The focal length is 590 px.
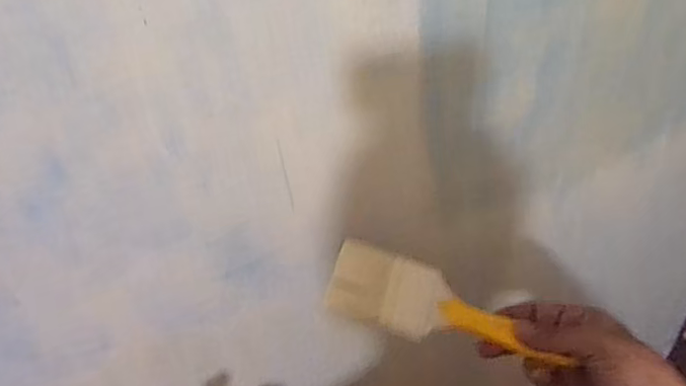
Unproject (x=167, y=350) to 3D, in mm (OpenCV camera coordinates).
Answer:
(-185, 165, 626)

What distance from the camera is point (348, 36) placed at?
1.618 feet

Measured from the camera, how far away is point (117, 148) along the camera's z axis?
46.6 centimetres

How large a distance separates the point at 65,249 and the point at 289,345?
0.310 meters

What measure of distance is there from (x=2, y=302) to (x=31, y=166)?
0.467ft

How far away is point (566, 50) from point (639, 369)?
0.335 m

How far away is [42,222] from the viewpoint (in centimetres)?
47.1

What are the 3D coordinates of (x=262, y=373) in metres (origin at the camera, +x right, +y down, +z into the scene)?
(-0.098, 0.221, 0.730)

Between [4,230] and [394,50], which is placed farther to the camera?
[394,50]

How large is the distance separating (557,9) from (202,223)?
1.295ft

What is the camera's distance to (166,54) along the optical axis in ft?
1.441

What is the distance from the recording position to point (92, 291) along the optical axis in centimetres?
54.0

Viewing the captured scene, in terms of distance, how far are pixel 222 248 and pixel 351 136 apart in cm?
16.7

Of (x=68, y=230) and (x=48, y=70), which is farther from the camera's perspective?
(x=68, y=230)

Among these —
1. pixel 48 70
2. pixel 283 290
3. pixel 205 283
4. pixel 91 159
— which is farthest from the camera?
pixel 283 290

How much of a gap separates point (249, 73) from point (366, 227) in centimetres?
25.1

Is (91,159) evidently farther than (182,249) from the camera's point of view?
No

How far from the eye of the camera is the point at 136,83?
0.441 m

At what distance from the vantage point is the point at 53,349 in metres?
0.556

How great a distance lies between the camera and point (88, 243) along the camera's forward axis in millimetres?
506

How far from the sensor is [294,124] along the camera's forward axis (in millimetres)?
526

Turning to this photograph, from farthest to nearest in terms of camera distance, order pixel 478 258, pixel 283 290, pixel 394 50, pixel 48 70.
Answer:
pixel 478 258 > pixel 283 290 > pixel 394 50 > pixel 48 70

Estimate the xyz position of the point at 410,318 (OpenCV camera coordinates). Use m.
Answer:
(0.052, 0.096, 0.454)
